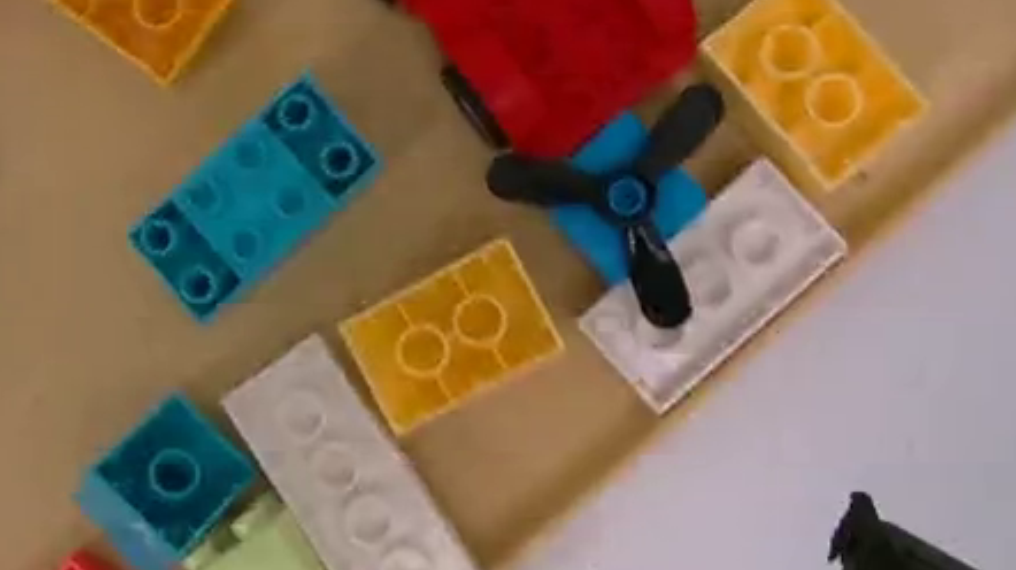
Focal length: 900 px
To pick up the smaller yellow brick @ (x=830, y=99), how wide is it across?
Answer:
3.3 cm
Need the smaller yellow brick @ (x=830, y=99)'s length.
Answer:
4.7 cm
